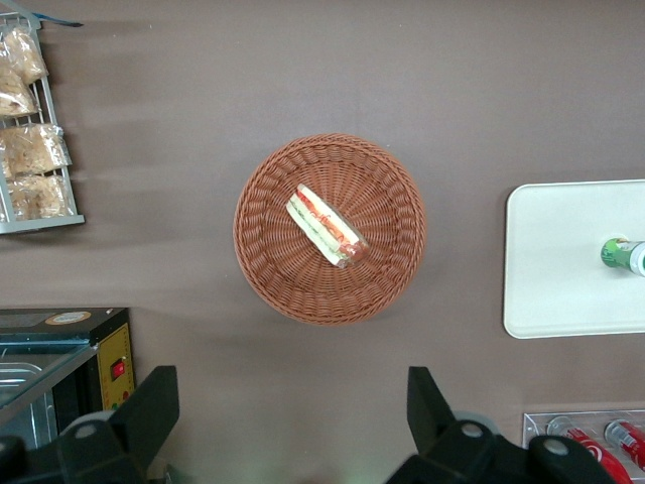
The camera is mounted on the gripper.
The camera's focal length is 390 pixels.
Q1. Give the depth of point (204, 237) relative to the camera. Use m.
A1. 0.624 meters

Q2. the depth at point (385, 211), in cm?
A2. 60.3 centimeters

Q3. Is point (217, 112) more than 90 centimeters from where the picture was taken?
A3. no

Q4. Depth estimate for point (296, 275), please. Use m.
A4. 0.620 meters

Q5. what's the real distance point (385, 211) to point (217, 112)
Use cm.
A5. 29.8 centimeters

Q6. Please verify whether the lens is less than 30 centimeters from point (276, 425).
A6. no

